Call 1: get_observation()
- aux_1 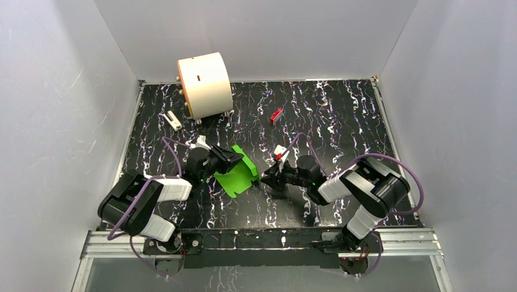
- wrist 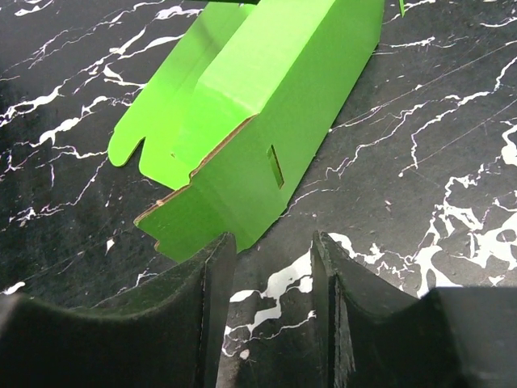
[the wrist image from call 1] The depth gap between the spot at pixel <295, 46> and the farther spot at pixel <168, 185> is 0.078 metres.
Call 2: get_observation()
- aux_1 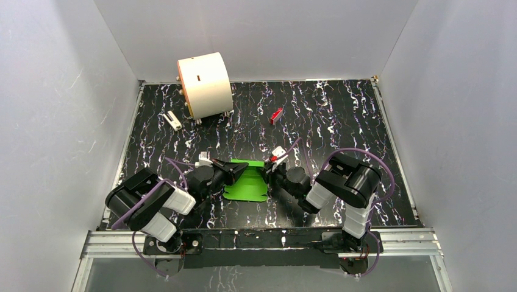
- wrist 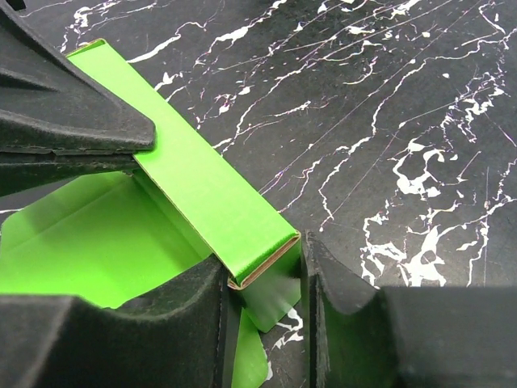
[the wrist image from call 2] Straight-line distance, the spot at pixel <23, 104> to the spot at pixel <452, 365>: 0.135 metres.
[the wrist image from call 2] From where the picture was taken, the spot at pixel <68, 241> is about 0.205 metres away.
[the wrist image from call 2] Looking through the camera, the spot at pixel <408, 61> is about 0.255 metres away.
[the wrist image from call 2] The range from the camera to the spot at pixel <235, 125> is 0.240 metres.
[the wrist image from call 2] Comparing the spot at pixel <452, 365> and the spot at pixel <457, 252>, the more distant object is the spot at pixel <457, 252>.
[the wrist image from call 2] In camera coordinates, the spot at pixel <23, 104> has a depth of 0.118 metres.
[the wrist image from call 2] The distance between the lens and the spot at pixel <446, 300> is 0.031 metres.
